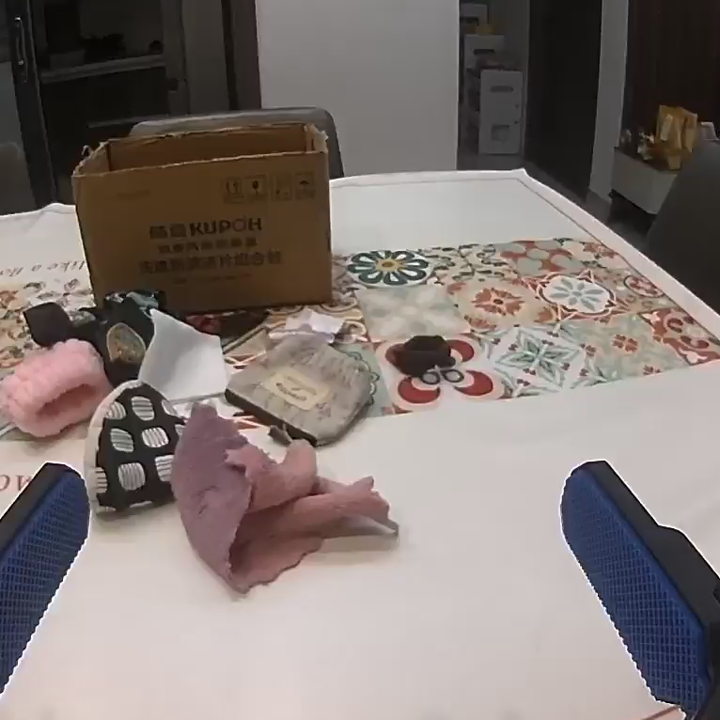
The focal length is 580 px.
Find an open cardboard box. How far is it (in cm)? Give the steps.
Pixel: (204, 239)
Opposite edges: (78, 218), (330, 216)
Apparent span = √((330 − 78)² + (218 − 216)²) = 252 px
Real span ≈ 23.1 cm
Depth = focal length × real span ÷ apparent span = 580 × 23.1 ÷ 252 = 53.2 cm
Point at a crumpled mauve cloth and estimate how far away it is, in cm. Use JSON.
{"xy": [260, 507], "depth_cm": 29.9}
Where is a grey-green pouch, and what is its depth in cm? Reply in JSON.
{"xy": [303, 399], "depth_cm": 42.0}
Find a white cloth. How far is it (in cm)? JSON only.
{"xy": [185, 366], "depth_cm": 46.6}
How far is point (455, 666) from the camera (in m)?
0.241
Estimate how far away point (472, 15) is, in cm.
379.3
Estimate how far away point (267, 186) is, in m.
0.500
